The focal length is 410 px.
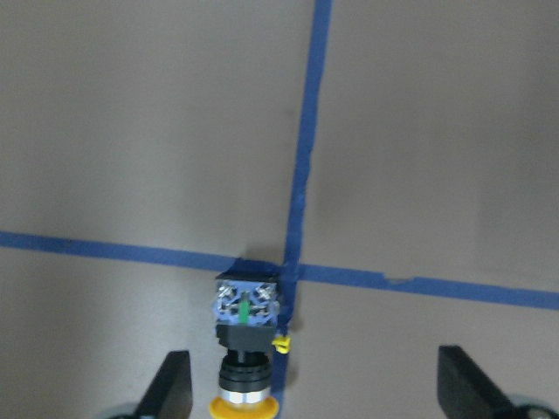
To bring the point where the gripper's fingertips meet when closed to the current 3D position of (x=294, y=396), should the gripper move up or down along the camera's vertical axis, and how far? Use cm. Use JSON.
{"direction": "down", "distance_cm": 5.3}

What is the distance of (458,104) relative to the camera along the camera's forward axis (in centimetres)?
22.3

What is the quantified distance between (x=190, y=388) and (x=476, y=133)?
0.19 m

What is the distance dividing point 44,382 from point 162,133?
0.18 m

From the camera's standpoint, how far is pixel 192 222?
0.24 meters

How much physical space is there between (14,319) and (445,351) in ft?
0.83

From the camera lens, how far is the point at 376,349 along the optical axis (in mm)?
235

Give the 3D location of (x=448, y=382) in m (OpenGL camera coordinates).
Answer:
(0.056, -0.058, -0.136)

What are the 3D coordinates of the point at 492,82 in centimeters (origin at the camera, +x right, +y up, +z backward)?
(11.5, 7.0, -22.1)

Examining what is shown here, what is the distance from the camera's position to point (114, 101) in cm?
24.2

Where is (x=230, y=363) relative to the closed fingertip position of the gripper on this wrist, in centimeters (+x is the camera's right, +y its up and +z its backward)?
(-4.0, -2.5, -5.9)

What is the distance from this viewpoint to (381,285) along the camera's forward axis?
0.763 feet

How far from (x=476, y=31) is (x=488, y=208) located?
0.10 metres

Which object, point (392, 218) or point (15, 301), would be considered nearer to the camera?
point (392, 218)

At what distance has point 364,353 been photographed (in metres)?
0.23

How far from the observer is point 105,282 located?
0.25 metres

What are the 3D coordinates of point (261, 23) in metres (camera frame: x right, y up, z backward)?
(-0.011, 0.107, -0.231)

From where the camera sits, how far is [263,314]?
21.1cm

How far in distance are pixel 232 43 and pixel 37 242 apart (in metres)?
0.17

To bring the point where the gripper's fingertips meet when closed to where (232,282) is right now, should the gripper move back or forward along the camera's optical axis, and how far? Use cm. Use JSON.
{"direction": "forward", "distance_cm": 5.3}

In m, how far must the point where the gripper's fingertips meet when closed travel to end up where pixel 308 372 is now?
0.09

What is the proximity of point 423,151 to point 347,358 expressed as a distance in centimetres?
12.6

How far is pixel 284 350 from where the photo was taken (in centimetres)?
22.1

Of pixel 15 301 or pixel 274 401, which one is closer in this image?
pixel 274 401

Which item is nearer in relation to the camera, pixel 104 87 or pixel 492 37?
pixel 492 37
